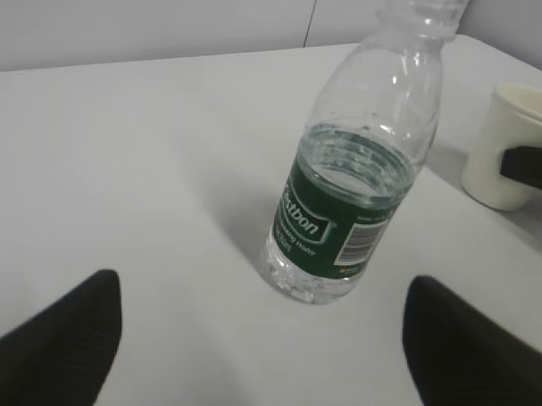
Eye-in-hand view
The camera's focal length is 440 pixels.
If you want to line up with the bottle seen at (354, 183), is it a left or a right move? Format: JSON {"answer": "right"}
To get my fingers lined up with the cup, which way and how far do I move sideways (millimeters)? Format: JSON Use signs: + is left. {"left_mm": -174}
